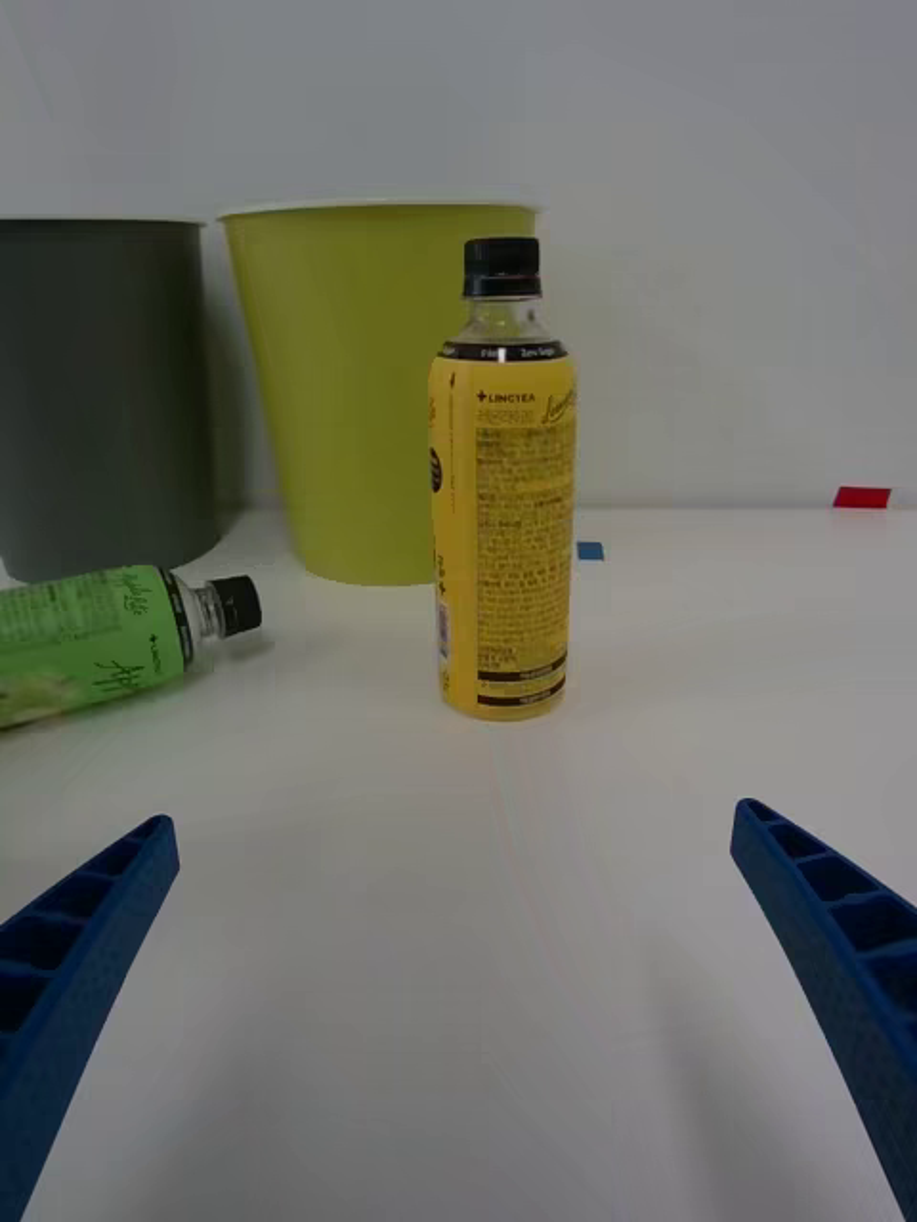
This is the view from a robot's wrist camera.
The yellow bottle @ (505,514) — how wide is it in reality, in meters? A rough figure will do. about 0.06 m
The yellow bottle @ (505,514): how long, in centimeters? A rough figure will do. about 21 cm
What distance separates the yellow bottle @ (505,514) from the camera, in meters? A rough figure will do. about 0.31 m
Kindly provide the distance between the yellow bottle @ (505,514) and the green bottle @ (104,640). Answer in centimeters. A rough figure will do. about 20 cm
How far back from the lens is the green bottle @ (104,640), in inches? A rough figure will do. about 14 in
